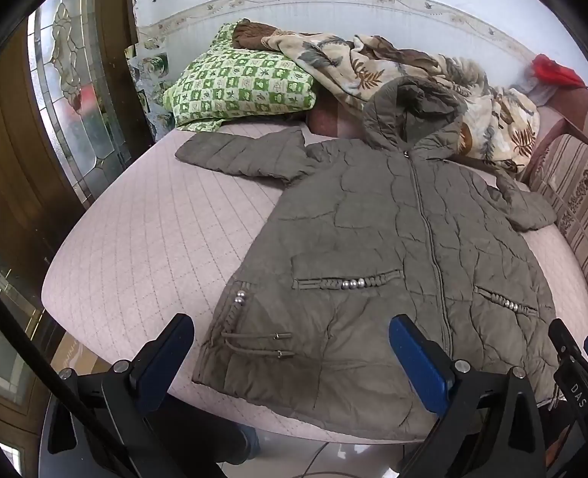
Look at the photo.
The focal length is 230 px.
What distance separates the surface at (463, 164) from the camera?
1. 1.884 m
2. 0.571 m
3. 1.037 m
2
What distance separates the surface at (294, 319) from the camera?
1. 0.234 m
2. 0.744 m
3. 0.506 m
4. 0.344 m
1
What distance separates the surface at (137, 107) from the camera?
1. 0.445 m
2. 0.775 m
2
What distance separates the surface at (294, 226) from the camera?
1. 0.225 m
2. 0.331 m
2
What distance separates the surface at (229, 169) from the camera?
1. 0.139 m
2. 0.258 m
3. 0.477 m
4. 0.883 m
3
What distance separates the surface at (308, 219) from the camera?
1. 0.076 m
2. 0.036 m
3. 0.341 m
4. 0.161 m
3
